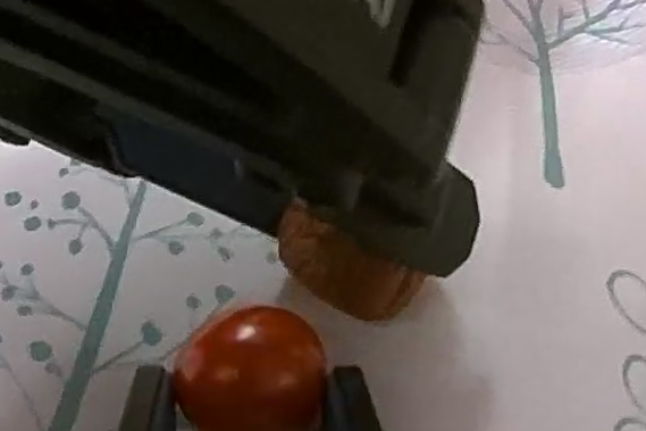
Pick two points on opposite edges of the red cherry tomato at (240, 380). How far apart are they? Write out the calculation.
Real size ~ 2.6 cm
Edge pixels: (173, 380), (324, 380)
Apparent size = 324 - 173 = 151 px
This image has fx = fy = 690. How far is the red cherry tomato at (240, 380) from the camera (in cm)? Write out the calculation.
Distance = focal length * real size / apparent size = 690 * 2.6 / 151 = 11.9 cm
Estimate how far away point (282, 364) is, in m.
0.113
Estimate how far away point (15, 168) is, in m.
0.190
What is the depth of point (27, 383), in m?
0.147
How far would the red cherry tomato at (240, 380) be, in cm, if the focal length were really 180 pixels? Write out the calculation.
Distance = focal length * real size / apparent size = 180 * 2.6 / 151 = 3.1 cm
